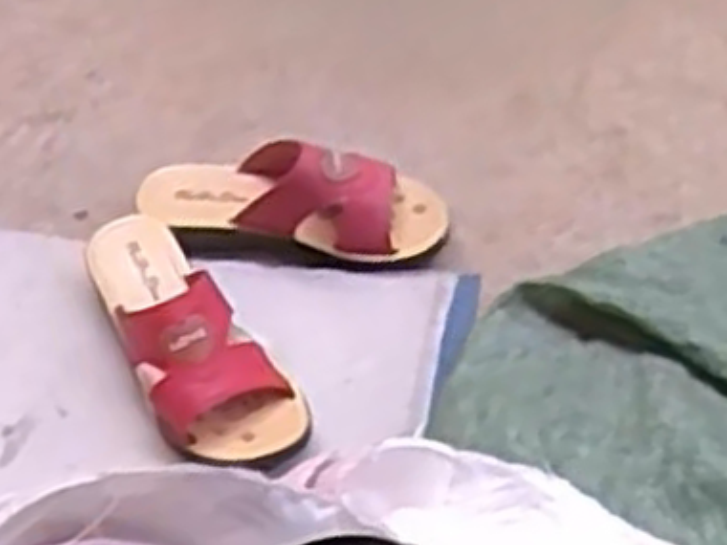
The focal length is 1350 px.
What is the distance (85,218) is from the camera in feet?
3.44

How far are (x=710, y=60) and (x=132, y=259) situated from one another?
1.668 feet

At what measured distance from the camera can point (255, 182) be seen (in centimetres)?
102.6

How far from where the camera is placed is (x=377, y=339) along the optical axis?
0.96m

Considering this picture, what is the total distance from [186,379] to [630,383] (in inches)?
11.49

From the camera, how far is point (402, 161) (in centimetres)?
107.0

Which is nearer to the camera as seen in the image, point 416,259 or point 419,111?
point 416,259

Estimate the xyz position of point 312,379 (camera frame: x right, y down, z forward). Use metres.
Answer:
(-0.035, 0.075, 0.949)

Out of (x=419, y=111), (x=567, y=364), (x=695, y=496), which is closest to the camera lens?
(x=695, y=496)

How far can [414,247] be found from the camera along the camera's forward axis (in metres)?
0.98

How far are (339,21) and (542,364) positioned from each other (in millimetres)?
406

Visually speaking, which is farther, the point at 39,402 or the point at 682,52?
the point at 682,52

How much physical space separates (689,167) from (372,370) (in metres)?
0.31

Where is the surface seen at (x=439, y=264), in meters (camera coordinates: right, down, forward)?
(0.055, -0.006, 0.987)

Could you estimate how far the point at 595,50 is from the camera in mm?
1117

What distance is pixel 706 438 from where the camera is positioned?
85.7 centimetres

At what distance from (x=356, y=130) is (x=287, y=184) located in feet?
0.51

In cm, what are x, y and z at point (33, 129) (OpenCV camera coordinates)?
(-27.1, -11.8, 111.3)

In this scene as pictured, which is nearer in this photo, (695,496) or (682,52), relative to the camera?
(695,496)

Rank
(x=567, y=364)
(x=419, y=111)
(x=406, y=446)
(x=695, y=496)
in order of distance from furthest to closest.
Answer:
(x=419, y=111)
(x=567, y=364)
(x=695, y=496)
(x=406, y=446)

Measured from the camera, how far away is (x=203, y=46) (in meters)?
1.18

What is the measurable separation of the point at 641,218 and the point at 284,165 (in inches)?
10.60

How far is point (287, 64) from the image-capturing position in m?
1.15
